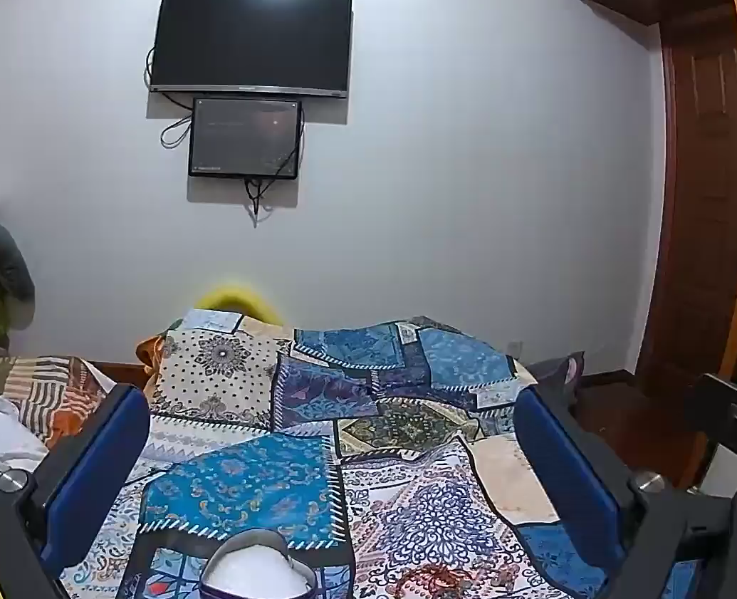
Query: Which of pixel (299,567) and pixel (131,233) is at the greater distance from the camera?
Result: pixel (131,233)
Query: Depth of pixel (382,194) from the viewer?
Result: approx. 1.66 m
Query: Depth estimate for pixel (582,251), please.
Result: approx. 1.94 m
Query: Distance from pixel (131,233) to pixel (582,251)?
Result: approx. 2.00 m
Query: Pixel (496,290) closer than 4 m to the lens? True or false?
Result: true
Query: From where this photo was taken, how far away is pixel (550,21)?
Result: approx. 1.64 m
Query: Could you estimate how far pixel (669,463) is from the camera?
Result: approx. 1.44 m
